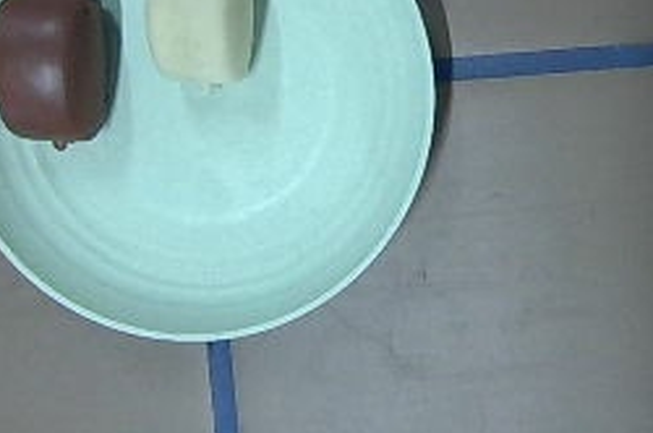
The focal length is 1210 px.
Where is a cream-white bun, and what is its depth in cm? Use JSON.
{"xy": [202, 6], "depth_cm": 46.8}
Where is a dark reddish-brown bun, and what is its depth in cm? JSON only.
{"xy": [50, 66], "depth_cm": 47.4}
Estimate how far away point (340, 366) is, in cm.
51.6
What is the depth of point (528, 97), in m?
0.508
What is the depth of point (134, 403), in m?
0.520
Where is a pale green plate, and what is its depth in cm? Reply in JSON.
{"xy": [259, 215], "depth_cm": 51.2}
